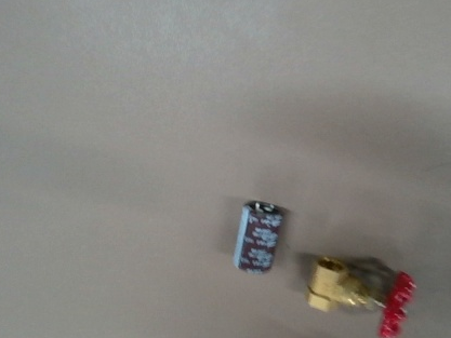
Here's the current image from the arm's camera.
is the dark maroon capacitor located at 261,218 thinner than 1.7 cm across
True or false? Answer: False
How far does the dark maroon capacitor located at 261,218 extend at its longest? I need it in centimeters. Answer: 5.3 cm
